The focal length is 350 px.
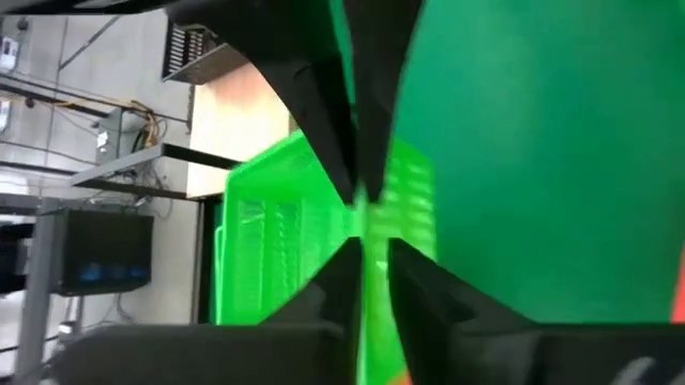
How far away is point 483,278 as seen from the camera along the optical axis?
28.2 centimetres

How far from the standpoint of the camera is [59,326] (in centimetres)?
250.0

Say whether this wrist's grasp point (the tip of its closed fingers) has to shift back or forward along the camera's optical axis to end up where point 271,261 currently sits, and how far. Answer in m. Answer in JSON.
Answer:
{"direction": "forward", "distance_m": 0.125}

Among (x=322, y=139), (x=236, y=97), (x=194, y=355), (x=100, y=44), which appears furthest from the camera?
(x=100, y=44)

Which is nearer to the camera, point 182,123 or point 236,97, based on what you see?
point 236,97

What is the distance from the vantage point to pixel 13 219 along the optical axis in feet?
8.550

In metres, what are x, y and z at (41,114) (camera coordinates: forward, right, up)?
(3.156, -2.798, 0.751)

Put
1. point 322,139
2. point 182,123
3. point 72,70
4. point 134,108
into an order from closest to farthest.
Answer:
point 322,139, point 182,123, point 134,108, point 72,70

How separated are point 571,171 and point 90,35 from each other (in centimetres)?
459.4

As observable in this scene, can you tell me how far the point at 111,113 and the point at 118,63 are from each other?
686 millimetres

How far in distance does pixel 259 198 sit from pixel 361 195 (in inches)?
5.12

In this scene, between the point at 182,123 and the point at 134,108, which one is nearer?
the point at 182,123

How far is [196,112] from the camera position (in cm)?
49.7

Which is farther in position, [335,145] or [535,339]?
[335,145]

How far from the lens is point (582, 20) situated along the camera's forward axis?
0.264 m

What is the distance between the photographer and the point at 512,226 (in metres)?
0.275

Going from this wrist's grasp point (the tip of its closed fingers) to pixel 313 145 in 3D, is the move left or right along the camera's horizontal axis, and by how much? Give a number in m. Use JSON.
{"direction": "left", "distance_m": 0.021}

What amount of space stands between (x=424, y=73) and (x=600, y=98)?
0.150m

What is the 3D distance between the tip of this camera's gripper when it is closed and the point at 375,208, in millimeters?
20

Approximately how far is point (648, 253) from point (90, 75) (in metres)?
4.495

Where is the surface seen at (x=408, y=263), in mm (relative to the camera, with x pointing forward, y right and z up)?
(85, 15, -16)

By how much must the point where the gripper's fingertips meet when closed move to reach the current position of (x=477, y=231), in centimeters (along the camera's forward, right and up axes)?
(18.1, 10.1, -1.0)

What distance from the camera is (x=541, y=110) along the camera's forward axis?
0.897ft

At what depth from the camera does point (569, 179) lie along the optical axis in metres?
0.255

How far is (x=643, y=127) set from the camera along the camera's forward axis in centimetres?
23.4

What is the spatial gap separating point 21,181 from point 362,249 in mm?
3563

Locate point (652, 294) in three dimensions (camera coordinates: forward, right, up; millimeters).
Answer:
(220, 197, -63)
